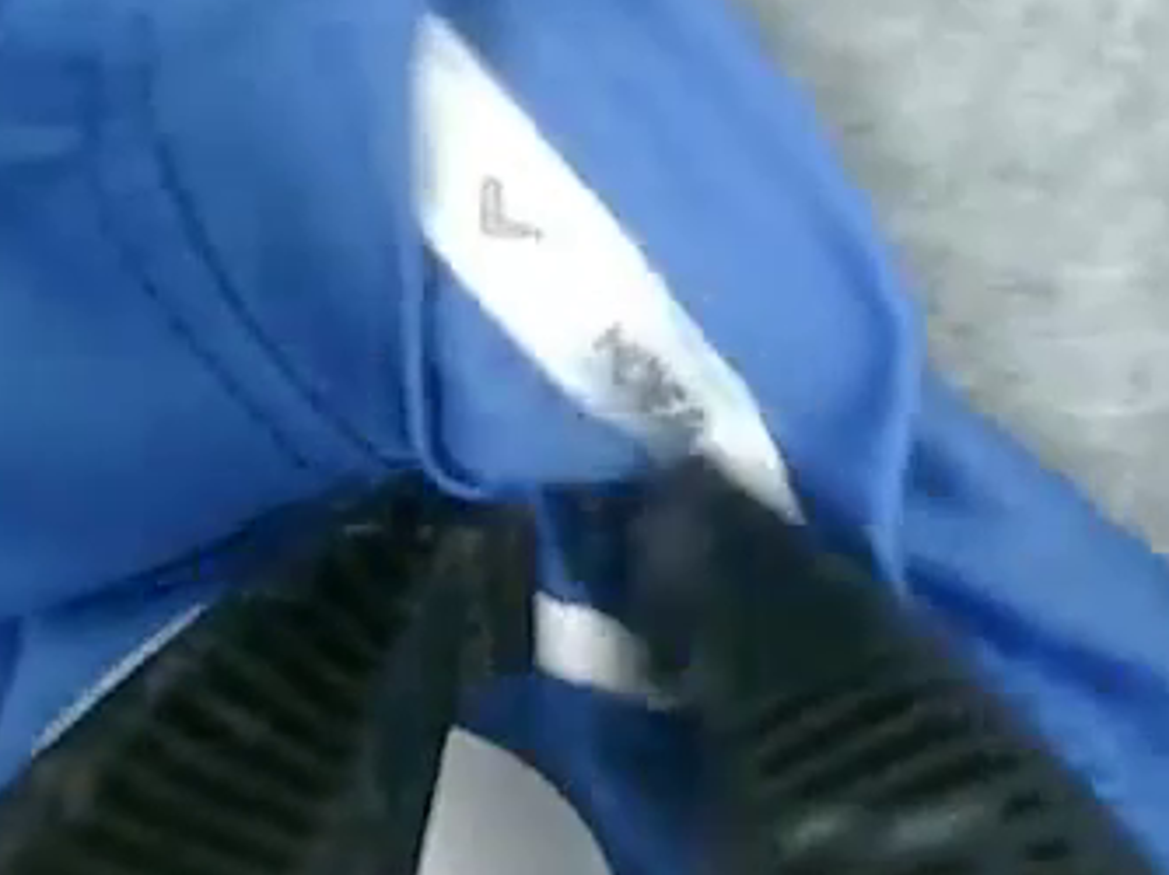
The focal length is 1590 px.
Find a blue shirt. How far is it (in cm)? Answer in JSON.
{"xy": [57, 162], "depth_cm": 11.0}
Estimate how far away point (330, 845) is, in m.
0.09
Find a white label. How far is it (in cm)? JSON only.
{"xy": [582, 320], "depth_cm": 11.4}
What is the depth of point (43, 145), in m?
0.11
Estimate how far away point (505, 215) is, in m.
0.11
